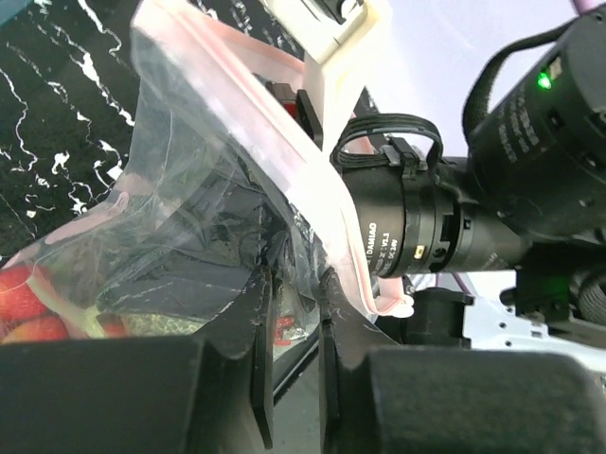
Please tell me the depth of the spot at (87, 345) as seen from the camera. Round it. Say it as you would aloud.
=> Three centimetres.
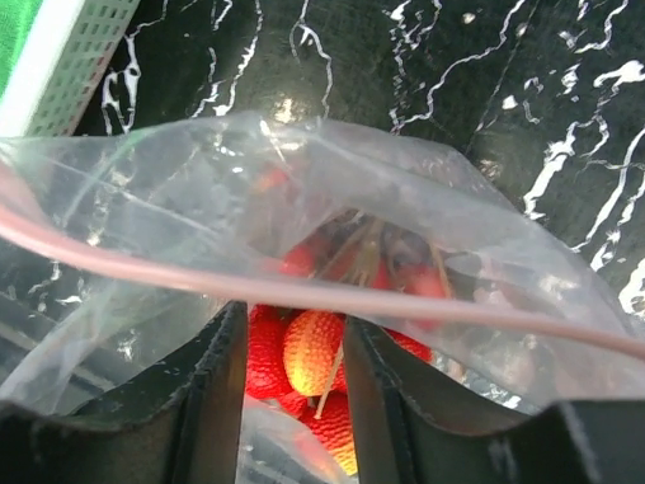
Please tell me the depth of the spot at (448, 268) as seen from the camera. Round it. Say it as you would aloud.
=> Twenty-eight centimetres.
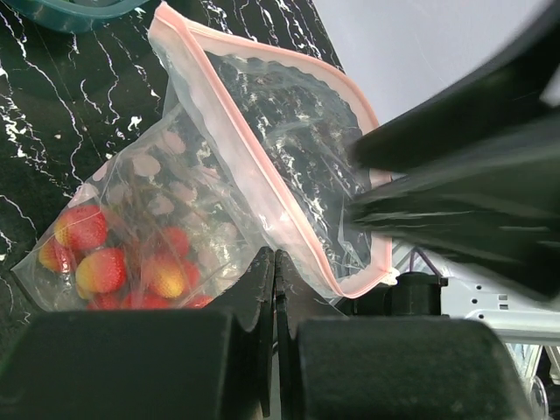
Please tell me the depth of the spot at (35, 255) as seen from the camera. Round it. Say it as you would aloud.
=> Thirty centimetres.
